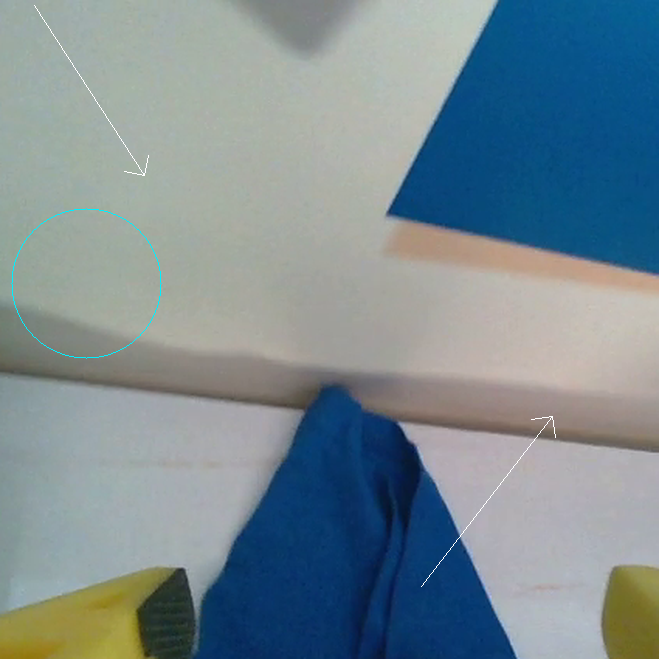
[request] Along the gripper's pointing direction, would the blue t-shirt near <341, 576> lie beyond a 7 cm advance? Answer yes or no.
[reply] Yes
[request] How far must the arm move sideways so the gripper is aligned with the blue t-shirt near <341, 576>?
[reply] Left: 2.0 cm
